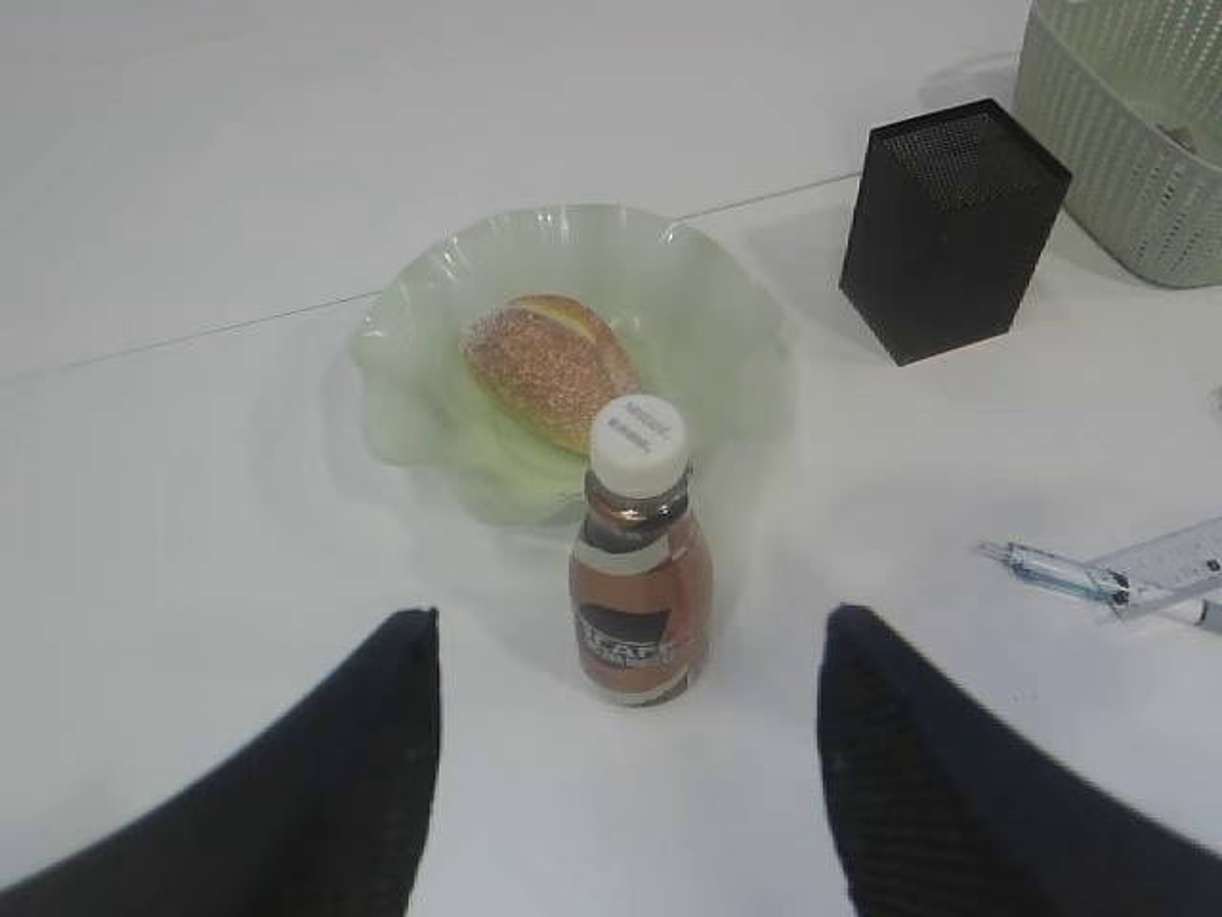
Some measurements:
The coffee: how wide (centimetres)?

About 5.1 cm.

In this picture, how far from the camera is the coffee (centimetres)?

About 33.0 cm.

